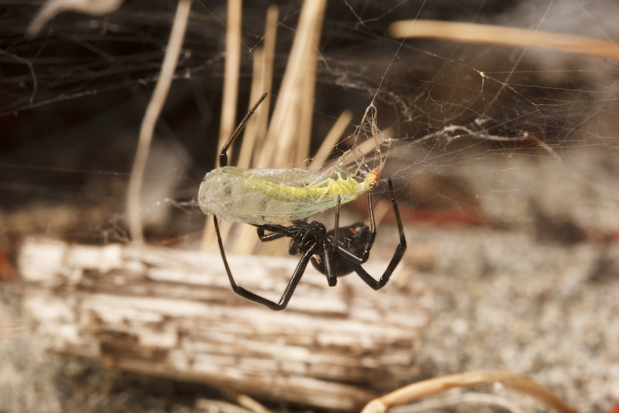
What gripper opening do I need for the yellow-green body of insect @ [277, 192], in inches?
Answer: 0.2 inches.
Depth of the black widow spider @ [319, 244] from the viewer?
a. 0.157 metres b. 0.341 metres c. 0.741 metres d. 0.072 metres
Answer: d
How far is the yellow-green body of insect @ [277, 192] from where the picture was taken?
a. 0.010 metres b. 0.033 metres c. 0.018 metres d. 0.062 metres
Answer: d
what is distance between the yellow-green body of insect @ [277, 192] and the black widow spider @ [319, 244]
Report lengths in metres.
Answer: 0.011 metres.
